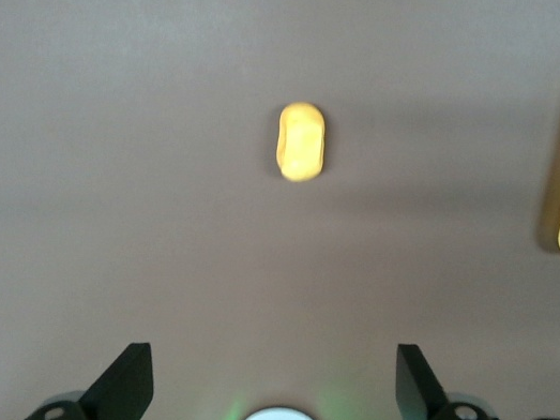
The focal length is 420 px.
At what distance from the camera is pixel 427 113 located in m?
0.50

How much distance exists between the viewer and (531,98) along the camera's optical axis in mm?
485

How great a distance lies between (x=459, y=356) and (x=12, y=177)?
682 mm

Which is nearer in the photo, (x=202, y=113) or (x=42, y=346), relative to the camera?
(x=202, y=113)

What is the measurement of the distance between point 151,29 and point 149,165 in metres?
0.16

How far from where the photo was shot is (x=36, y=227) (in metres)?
0.59

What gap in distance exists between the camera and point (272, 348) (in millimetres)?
627

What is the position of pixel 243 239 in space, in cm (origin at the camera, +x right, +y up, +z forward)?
(-4.9, -4.0, 57.2)

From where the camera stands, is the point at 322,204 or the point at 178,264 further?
the point at 178,264

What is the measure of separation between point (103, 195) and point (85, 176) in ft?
0.11

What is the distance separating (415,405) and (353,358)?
1.748ft

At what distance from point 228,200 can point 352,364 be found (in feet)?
1.03

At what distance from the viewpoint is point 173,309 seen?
0.62 m

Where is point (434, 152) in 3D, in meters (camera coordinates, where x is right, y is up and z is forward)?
(0.195, 0.072, 0.516)

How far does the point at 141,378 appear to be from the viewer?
0.479 ft

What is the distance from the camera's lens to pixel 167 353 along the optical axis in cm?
64.3

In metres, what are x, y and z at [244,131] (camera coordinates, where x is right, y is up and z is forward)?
(-0.044, 0.099, 0.526)

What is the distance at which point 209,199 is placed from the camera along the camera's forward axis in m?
0.56

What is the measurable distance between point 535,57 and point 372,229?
0.28 m

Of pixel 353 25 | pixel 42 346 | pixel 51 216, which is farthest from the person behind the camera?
pixel 42 346

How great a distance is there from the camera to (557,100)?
0.48 metres

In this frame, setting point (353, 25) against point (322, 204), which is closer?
point (353, 25)

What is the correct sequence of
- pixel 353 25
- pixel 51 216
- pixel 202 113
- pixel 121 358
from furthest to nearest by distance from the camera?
pixel 51 216 → pixel 202 113 → pixel 353 25 → pixel 121 358
